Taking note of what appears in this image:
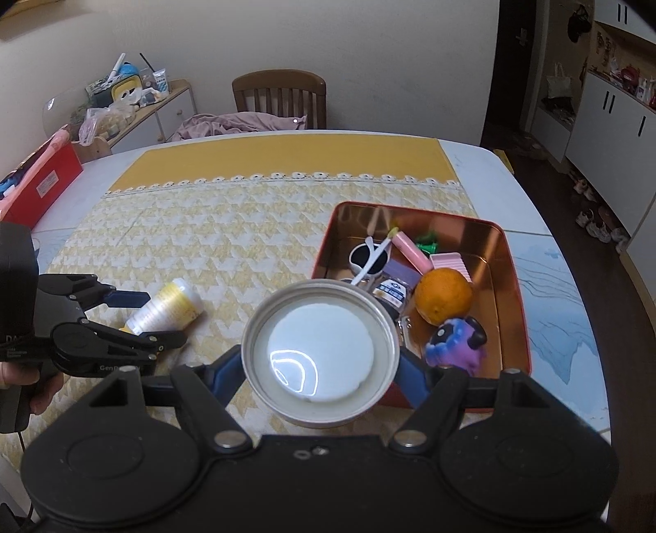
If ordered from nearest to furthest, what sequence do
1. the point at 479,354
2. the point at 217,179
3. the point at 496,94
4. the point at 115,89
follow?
the point at 479,354, the point at 217,179, the point at 115,89, the point at 496,94

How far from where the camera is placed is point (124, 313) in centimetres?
31.2

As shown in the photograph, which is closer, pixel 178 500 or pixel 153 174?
pixel 178 500

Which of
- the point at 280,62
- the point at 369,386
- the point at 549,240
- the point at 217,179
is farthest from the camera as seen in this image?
the point at 280,62

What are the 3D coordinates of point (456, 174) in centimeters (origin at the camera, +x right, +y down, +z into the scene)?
(22.6, -17.7, 45.6)

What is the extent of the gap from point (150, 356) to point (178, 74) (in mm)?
1332

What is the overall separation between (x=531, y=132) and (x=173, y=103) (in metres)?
2.98

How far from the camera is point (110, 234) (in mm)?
416

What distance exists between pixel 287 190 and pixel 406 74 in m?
0.95

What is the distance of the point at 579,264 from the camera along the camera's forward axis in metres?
1.24

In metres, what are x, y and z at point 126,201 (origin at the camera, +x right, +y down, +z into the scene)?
(-0.365, -0.146, 0.475)

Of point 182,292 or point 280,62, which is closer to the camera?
point 182,292

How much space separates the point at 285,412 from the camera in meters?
0.11

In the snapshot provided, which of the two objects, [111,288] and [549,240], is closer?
[111,288]

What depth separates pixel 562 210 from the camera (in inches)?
60.67

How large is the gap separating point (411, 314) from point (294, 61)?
114.7cm

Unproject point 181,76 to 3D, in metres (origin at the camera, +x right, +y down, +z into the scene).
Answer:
(-0.609, -0.883, 1.010)

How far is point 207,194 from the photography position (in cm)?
45.2

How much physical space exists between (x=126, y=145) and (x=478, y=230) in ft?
3.17

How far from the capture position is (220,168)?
50.5 cm

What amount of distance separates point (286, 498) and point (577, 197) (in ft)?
8.62

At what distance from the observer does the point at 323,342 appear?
0.427ft

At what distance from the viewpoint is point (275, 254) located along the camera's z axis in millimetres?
357
